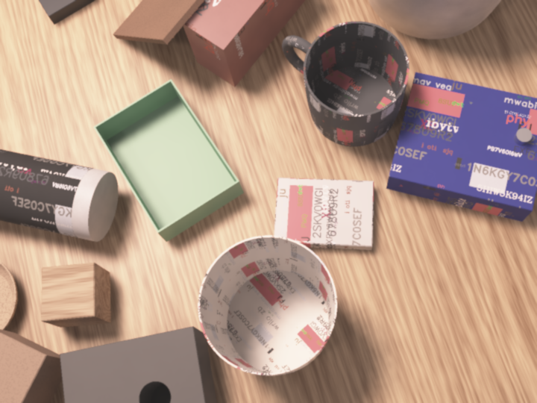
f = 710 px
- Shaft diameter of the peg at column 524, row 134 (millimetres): 13
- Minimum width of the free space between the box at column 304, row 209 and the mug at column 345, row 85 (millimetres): 35
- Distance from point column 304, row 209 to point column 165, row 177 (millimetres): 134
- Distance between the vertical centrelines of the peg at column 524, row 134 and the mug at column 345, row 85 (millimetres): 148
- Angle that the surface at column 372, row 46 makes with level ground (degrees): 88
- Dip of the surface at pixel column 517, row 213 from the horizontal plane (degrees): 90
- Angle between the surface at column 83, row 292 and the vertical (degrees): 90
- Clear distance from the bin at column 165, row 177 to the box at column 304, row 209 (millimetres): 31
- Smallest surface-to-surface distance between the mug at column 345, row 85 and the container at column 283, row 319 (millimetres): 118
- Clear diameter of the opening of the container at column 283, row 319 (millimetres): 99
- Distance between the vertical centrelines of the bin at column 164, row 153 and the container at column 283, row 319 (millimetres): 174
